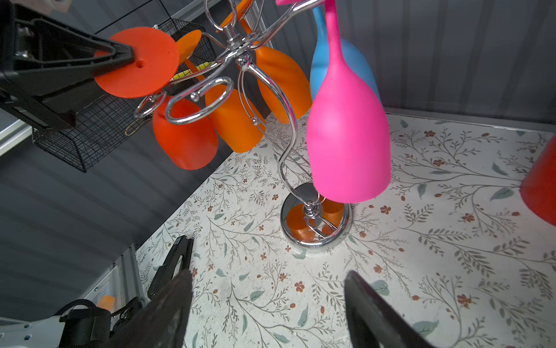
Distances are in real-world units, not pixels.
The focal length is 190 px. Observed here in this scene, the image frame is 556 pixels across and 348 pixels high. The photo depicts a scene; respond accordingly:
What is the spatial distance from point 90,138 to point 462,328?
0.752 meters

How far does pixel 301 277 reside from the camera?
0.347m

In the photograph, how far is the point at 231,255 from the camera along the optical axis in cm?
43.7

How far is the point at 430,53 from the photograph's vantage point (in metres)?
0.392

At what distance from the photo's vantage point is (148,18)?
19.19 inches

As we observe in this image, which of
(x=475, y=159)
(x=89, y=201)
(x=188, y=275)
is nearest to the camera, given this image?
(x=188, y=275)

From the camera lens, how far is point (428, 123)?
42.5cm

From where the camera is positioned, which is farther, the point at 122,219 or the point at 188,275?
the point at 122,219

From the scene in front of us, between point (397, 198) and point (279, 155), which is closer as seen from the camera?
point (397, 198)

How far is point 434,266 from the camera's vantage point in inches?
10.94

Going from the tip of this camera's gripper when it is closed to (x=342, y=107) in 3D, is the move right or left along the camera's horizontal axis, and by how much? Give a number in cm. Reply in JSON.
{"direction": "right", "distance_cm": 6.3}

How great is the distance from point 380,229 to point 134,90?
1.279 ft

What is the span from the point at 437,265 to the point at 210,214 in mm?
492

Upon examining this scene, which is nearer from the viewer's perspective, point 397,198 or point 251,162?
point 397,198

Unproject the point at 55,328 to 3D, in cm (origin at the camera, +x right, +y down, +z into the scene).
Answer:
(-32.5, 22.7, 29.7)

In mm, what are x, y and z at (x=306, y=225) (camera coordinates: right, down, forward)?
(75, 101, 379)

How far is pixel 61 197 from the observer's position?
49.2 cm

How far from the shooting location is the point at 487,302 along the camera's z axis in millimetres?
237

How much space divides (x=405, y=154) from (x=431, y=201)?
4.32 inches

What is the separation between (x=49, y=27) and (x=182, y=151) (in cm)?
14.8

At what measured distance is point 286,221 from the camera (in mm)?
405

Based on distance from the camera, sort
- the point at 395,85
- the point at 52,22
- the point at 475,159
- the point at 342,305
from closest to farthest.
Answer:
the point at 52,22
the point at 342,305
the point at 475,159
the point at 395,85

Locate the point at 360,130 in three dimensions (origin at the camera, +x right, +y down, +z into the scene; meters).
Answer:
(0.078, -0.031, 0.162)

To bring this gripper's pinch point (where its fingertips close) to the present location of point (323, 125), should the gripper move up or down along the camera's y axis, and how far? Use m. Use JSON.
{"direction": "up", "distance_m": 0.087}

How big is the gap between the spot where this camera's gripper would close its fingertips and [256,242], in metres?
0.351

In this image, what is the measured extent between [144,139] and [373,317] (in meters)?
0.645

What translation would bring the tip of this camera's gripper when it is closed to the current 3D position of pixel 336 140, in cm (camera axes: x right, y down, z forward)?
(6.1, -7.4, 7.6)
